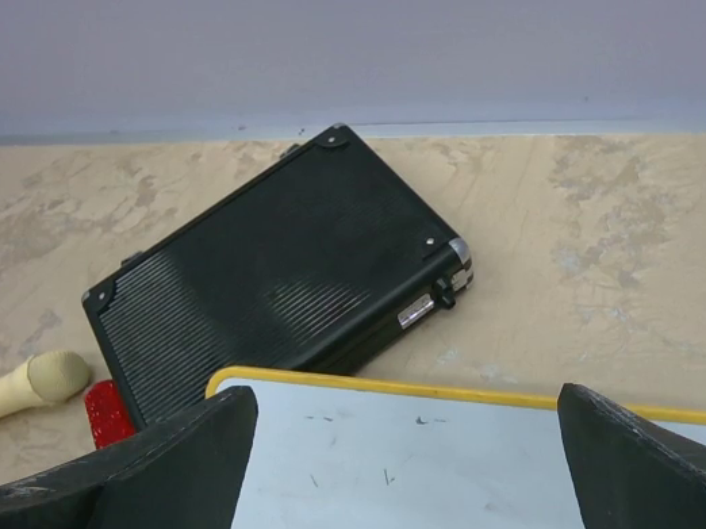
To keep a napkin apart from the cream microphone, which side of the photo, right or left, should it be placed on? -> right
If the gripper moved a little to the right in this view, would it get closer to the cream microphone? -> no
